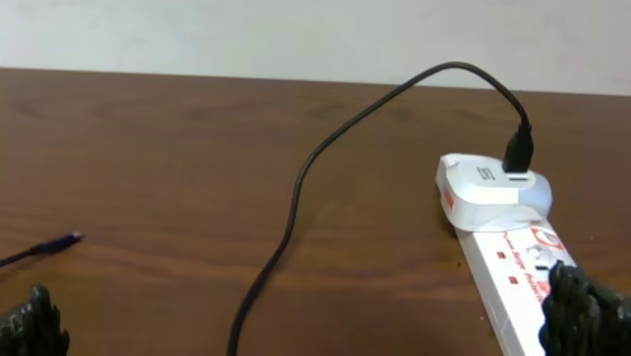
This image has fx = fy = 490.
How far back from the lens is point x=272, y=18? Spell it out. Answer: Fifty-seven centimetres.
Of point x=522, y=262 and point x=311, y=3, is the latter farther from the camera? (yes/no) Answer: Yes.
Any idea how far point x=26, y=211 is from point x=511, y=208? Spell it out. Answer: Thirty-six centimetres.
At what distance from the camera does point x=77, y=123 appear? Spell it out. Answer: Fifty centimetres.
